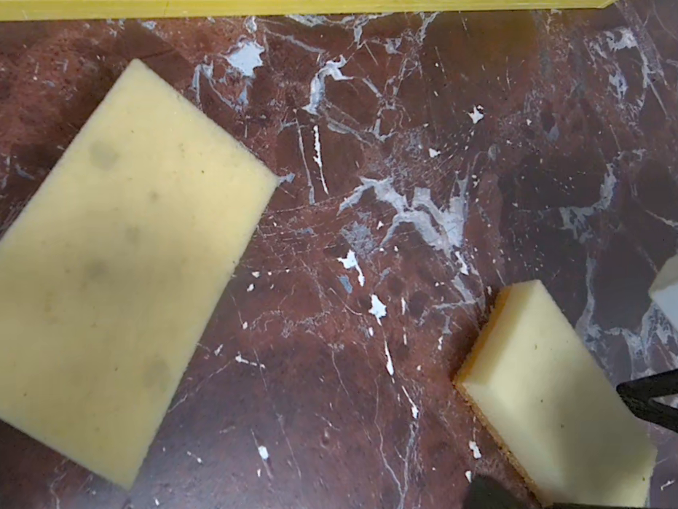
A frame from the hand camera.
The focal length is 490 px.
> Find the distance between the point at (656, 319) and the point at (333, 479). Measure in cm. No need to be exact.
Approximately 29 centimetres.
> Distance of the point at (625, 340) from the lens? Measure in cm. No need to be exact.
Approximately 37 centimetres.
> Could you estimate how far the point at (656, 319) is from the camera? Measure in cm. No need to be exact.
Approximately 40 centimetres.
